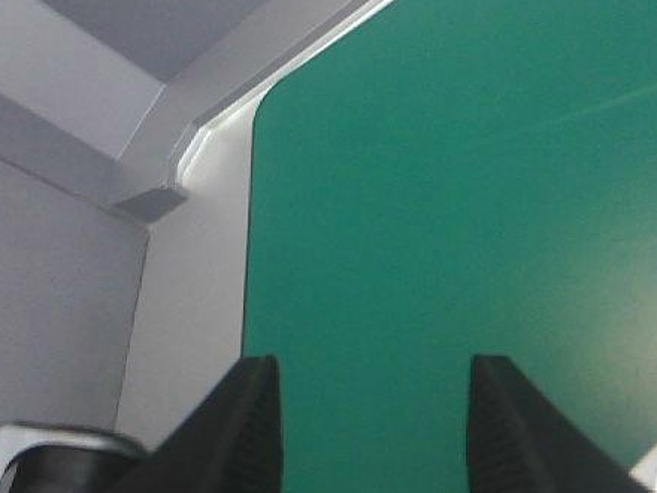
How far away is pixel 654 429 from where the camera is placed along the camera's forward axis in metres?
0.255

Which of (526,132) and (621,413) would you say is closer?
(621,413)

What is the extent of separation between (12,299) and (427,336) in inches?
16.80

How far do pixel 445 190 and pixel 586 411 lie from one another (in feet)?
0.461

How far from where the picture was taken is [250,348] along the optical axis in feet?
1.411

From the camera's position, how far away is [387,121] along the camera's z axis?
0.437 meters

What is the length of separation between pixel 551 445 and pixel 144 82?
31.82 inches

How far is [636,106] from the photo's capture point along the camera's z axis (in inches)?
12.52

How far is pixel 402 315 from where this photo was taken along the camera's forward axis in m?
0.360

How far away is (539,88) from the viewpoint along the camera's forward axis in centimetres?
36.2

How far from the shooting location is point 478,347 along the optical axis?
32.0 cm

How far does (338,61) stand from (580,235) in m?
0.252

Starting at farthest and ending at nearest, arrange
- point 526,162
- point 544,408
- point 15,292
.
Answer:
point 15,292 > point 526,162 > point 544,408

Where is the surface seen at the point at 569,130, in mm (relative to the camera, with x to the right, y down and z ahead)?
(112, -54, 338)

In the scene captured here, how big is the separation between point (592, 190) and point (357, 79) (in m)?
0.206

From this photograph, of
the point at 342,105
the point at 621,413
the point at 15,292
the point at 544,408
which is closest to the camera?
the point at 544,408

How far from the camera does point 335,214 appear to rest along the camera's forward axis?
0.433 meters

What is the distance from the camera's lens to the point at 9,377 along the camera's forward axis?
60.9 cm

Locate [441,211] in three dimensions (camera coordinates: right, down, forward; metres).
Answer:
(0.057, -0.018, 0.373)

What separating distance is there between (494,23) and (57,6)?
1.728ft

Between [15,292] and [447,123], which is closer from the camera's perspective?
[447,123]

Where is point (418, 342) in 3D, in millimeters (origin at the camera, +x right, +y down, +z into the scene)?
(42, 45, 345)
